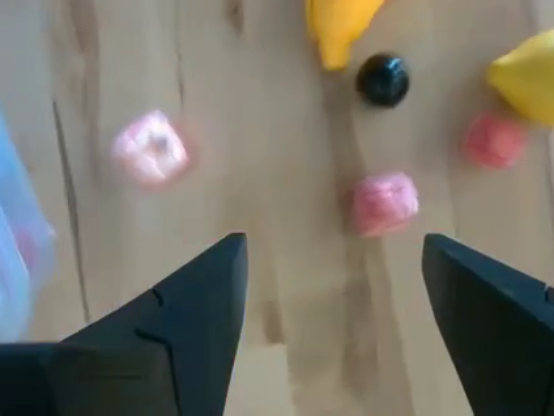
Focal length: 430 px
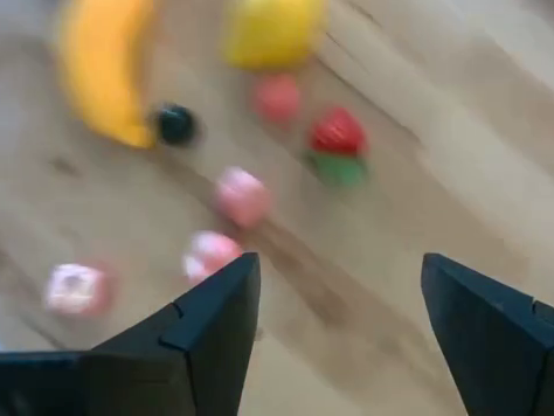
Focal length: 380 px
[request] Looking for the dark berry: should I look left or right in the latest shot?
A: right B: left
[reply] B
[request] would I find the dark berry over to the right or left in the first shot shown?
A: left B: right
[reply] B
